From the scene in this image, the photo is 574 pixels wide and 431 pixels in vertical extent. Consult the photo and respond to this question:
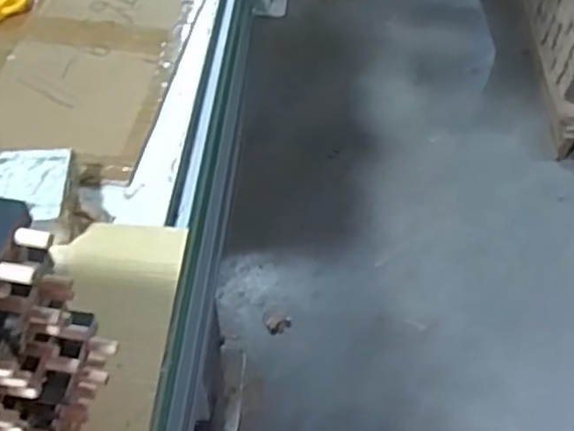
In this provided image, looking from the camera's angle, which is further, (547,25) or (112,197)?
(547,25)

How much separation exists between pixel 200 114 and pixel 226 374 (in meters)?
0.805

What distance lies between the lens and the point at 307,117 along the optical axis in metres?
1.865

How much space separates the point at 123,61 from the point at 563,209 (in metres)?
1.305

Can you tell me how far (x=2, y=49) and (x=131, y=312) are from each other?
1.196 feet

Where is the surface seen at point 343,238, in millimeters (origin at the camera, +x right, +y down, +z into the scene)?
(133, 53, 1635)

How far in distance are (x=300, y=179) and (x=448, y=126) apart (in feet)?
1.447

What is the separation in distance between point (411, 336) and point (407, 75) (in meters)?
0.861

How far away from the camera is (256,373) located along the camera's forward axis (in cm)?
143.8

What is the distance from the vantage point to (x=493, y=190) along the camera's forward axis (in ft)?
5.688

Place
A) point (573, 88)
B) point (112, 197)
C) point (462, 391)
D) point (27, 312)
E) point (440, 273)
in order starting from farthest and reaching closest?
point (573, 88) → point (440, 273) → point (462, 391) → point (112, 197) → point (27, 312)

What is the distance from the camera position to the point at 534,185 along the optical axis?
5.764ft

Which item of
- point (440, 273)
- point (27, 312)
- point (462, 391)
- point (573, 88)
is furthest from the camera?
point (573, 88)

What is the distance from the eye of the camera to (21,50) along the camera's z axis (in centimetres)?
74.9

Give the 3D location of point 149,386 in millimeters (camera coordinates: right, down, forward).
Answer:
(-102, 126, 516)

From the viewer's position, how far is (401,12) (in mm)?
2156

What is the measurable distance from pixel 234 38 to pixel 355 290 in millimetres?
802

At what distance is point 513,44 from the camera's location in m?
2.021

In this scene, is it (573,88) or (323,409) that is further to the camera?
(573,88)

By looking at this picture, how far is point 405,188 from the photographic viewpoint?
1.726m

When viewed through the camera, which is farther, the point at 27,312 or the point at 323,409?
the point at 323,409

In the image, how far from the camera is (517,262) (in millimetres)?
1581

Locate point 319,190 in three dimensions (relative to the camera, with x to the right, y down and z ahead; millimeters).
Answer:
(82, -64, 1729)
